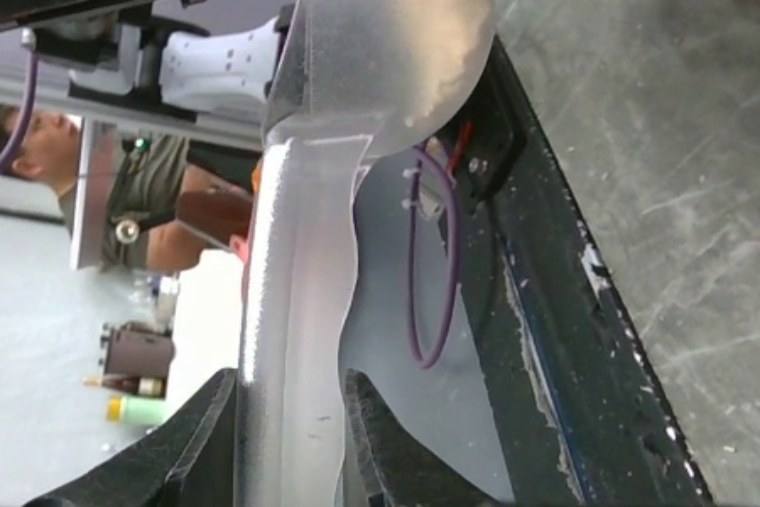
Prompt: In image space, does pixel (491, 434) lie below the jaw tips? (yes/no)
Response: yes

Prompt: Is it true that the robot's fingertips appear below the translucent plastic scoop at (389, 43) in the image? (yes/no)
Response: yes

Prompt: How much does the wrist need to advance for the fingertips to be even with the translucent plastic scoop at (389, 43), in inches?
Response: 2.3

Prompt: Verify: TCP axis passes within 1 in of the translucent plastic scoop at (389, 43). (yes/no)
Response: no

